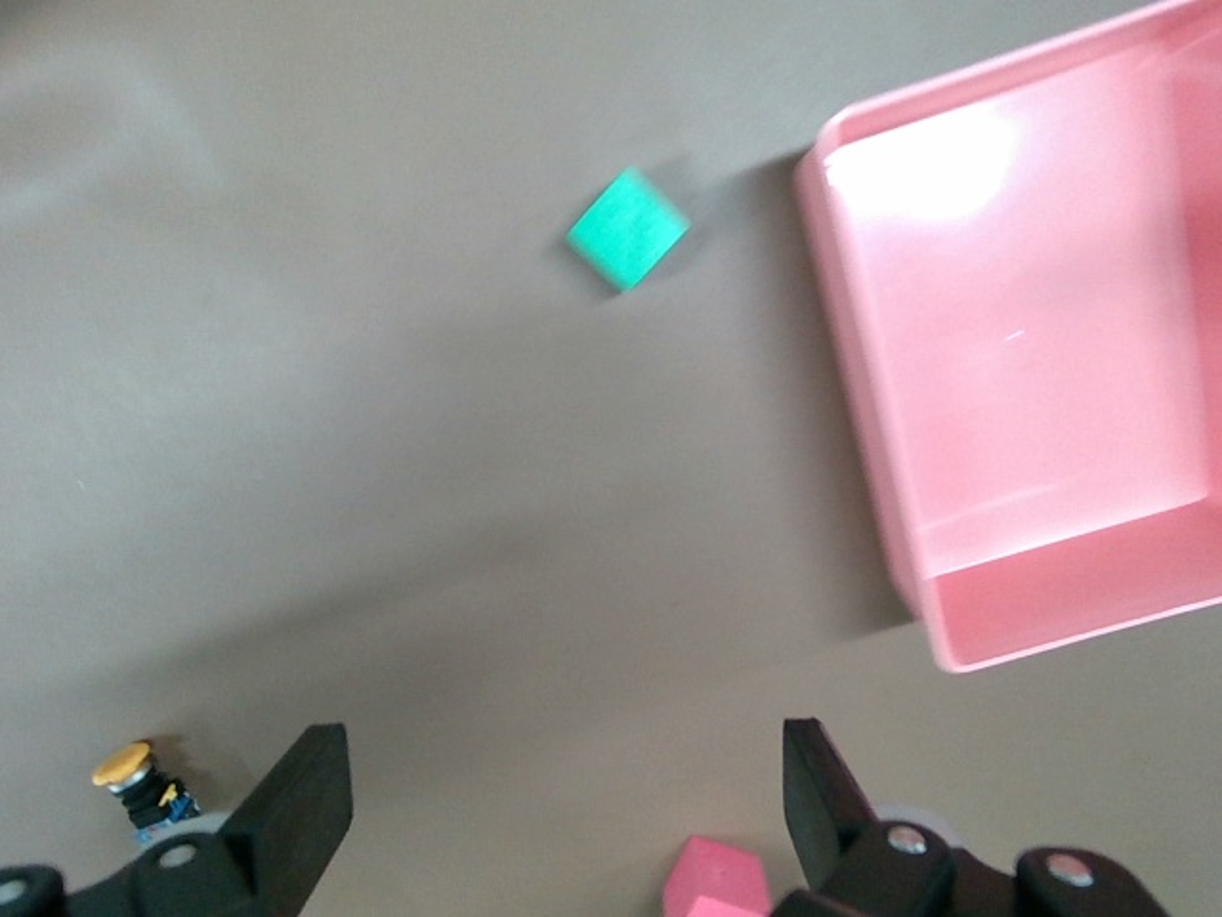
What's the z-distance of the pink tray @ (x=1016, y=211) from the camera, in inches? Around 18.0 inches.
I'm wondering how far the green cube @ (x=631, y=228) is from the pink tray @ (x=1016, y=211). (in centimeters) Around 24.6 centimeters.
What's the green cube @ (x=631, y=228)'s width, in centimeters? Around 5.4 centimeters.
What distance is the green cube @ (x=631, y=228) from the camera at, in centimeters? Around 41.6 centimeters.
